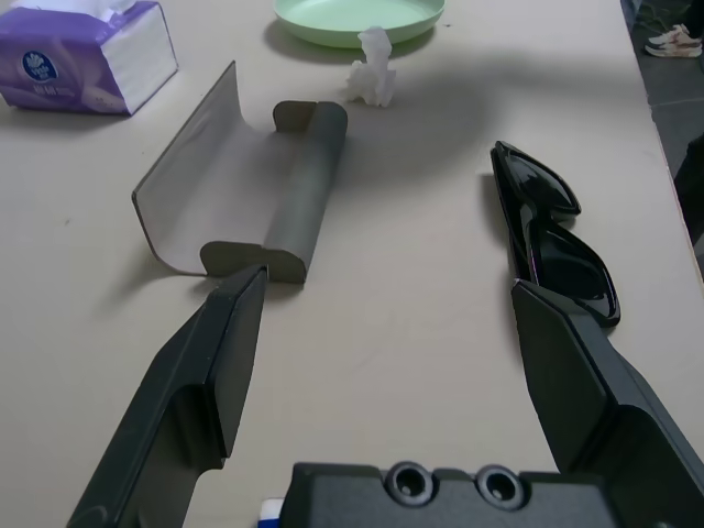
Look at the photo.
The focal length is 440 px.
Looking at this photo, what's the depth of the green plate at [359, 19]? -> 48.3 cm
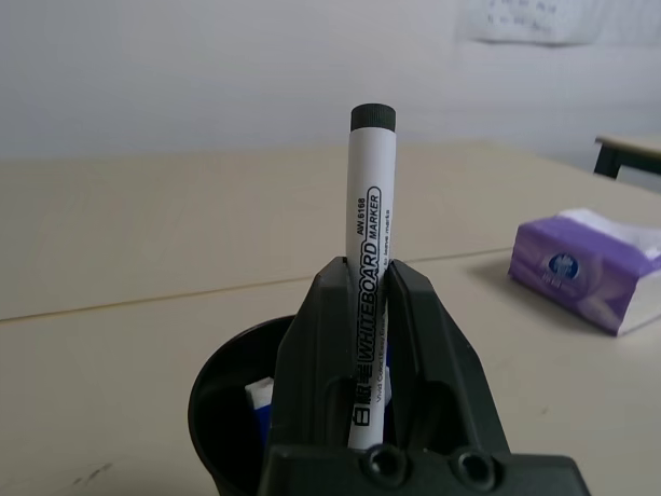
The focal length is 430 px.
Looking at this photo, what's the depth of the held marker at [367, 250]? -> 11.8 cm
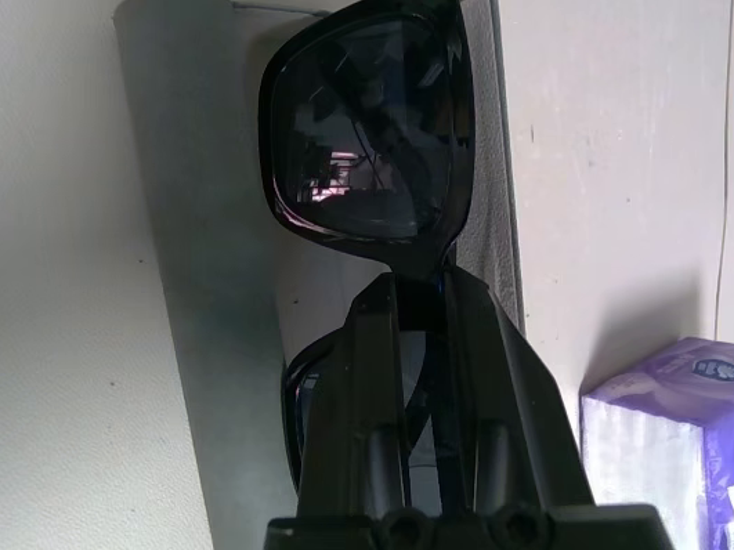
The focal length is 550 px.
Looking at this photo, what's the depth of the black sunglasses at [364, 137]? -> 11.9 cm
